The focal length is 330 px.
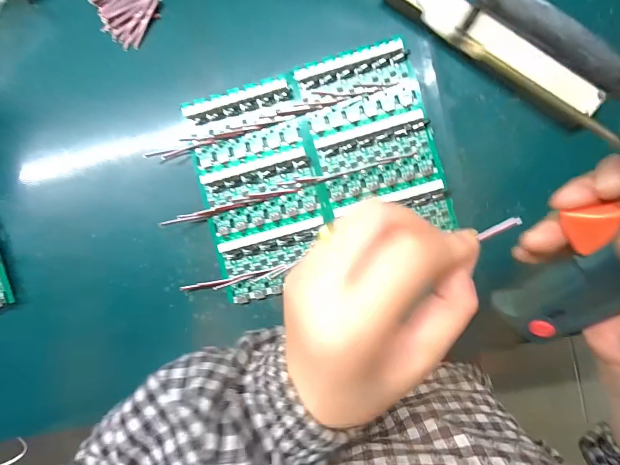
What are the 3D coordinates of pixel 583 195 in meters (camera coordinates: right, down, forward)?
(0.134, -0.019, 0.159)

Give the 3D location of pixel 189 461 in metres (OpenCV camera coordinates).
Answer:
(-0.074, 0.140, 0.201)

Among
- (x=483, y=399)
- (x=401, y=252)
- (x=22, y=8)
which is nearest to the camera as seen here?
(x=401, y=252)

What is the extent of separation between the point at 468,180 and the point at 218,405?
261 mm

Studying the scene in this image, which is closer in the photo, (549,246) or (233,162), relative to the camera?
(549,246)

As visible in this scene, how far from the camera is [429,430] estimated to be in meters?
0.223

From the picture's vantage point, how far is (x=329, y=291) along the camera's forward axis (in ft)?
0.444

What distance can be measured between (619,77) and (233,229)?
0.261 meters

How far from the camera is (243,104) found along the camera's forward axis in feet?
0.961

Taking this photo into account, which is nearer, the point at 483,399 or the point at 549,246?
the point at 549,246

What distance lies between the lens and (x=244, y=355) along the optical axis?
0.200m

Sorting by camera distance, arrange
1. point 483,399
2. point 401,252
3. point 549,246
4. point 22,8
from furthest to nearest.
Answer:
point 22,8 > point 483,399 > point 549,246 > point 401,252

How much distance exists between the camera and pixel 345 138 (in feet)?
0.932

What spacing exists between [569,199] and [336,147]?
17.3 centimetres

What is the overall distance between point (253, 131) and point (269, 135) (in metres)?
0.014

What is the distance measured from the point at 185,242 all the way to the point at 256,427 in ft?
0.594

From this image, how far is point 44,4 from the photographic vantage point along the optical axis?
31.2 centimetres

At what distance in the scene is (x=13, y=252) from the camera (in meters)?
0.305

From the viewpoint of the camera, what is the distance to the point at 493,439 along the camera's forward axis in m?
0.212

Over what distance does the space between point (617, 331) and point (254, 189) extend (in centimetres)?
26.6

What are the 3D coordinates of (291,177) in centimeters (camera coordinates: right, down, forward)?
(-1.7, -5.0, 29.3)

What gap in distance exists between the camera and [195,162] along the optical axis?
0.297m

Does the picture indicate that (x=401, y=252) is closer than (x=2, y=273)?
Yes
